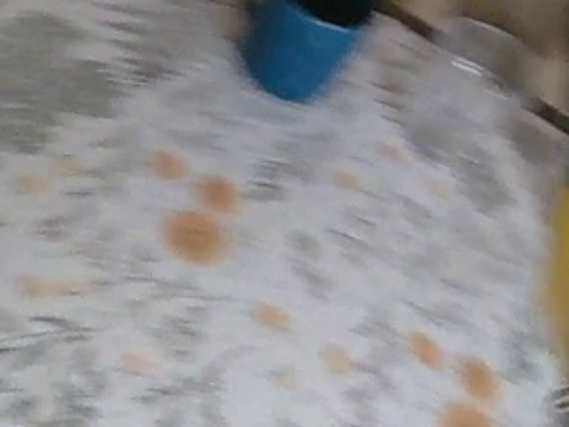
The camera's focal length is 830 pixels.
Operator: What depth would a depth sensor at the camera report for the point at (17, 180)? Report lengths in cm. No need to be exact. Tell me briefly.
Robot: Along the camera's viewing axis, the point at (17, 180) is 48 centimeters out.
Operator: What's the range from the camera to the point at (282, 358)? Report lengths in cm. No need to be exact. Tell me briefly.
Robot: Seen from the camera, the point at (282, 358) lies at a depth of 49 centimeters.
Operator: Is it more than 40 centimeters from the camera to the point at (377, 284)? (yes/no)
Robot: yes
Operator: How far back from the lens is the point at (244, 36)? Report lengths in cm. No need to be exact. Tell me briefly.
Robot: The distance from the camera to the point at (244, 36) is 65 centimeters.
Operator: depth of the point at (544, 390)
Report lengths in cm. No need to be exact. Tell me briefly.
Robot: The point at (544, 390) sits 56 centimeters from the camera.
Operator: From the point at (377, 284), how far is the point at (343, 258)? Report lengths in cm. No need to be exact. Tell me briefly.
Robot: Taking depth into account, the point at (377, 284) and the point at (343, 258) are 3 centimeters apart.
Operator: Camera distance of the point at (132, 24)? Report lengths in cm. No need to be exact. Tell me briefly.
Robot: In camera coordinates, the point at (132, 24) has a depth of 61 centimeters.
